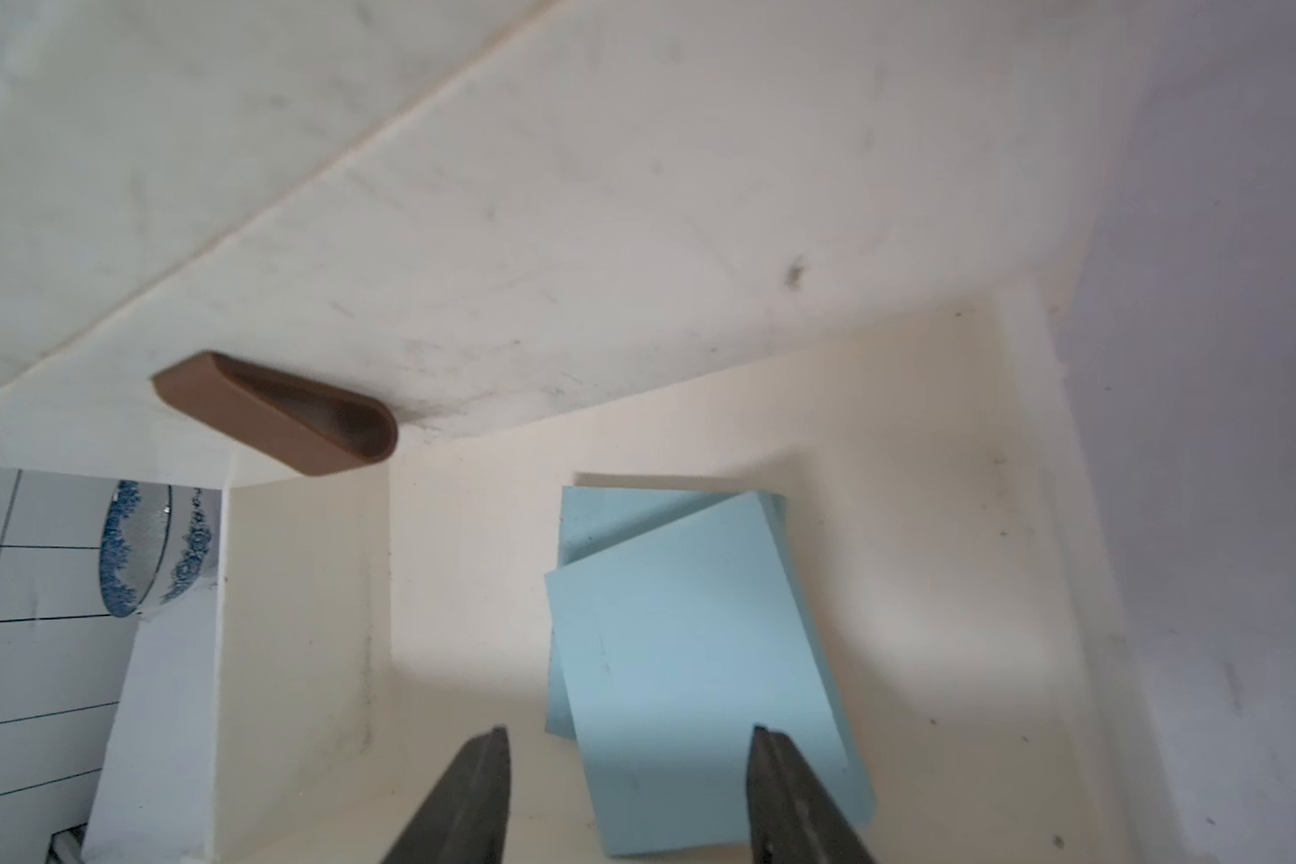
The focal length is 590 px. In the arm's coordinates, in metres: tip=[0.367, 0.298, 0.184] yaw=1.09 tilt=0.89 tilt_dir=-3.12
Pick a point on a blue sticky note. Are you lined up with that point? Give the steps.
Blue sticky note: at (704, 688)
Spot straight below the gripper: (759, 713)
Gap right in the picture ≈ -0.015 m
Gap up in the picture ≈ 0.005 m
Picture right, in the arm's axes = (cos(yaw), sin(yaw)) = (cos(1.09), sin(1.09)) = (0.462, 0.887)
Picture up, in the arm's axes = (-sin(yaw), cos(yaw)) = (-0.887, 0.462)
Move = gap right × picture right + gap up × picture up = -0.015 × (0.462, 0.887) + 0.005 × (-0.887, 0.462) = (-0.011, -0.011) m
New position = tip + move = (0.367, 0.298) + (-0.011, -0.011) = (0.356, 0.287) m
Distance to move = √((-0.011)² + (-0.011)²) = 0.016 m
Lined up (within 0.02 m)? 0.016 < 0.02, so yes
